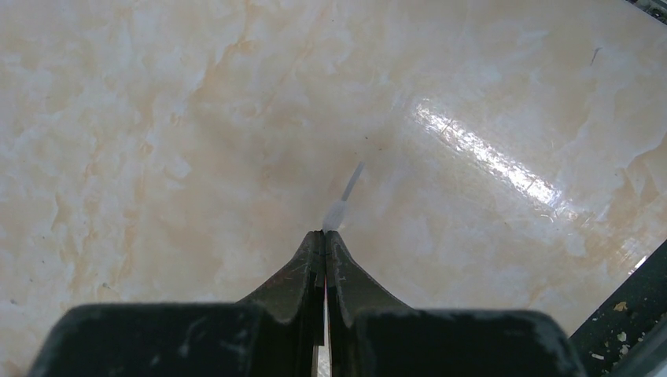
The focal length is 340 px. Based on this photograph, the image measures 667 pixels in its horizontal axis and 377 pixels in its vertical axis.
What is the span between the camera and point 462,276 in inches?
7.60

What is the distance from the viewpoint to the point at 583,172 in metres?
0.176

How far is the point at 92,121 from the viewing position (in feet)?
0.740

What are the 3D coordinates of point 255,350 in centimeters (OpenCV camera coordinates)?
(-0.8, 1.7, 3.5)

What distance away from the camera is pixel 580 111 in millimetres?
173

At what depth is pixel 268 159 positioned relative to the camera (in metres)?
0.206

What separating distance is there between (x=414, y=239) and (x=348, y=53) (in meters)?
0.112

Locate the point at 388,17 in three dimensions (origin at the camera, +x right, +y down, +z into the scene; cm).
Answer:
(3.0, -9.5, 18.5)

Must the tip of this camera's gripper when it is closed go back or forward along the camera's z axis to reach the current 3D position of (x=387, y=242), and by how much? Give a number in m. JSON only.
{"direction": "forward", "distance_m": 0.050}

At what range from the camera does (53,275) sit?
24.6cm

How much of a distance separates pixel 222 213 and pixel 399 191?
0.111 m

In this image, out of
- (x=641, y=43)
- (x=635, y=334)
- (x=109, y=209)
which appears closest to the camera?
(x=641, y=43)

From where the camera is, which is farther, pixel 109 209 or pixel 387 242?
pixel 109 209

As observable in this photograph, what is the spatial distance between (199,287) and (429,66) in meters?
0.197

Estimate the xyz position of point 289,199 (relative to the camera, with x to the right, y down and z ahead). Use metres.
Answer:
(-0.027, 0.005, 0.206)

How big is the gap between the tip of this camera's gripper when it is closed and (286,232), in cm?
6.5

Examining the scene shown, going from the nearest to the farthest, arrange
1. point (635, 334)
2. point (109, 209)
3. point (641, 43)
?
point (641, 43) → point (635, 334) → point (109, 209)

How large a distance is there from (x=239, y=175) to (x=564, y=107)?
0.184m

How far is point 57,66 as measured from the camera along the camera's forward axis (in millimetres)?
226

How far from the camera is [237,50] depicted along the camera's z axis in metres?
0.202

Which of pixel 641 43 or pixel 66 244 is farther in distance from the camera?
pixel 66 244

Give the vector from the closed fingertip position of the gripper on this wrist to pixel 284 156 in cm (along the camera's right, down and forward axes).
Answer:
(-2.6, -4.1, 5.5)

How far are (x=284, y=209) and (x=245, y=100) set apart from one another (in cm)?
7.0

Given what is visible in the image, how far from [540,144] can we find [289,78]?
5.63 inches

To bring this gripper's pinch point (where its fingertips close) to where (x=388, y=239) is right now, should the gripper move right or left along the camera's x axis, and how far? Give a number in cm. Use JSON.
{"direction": "right", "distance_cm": 3.6}

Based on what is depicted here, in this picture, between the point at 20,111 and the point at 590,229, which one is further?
the point at 20,111

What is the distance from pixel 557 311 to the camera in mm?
186
